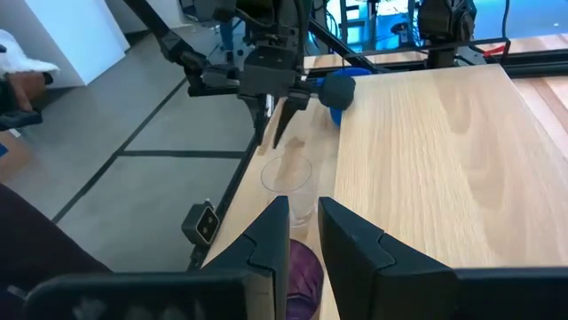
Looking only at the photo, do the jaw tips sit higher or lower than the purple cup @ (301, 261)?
higher
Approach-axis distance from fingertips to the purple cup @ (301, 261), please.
4.9 in
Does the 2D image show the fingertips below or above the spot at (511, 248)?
above
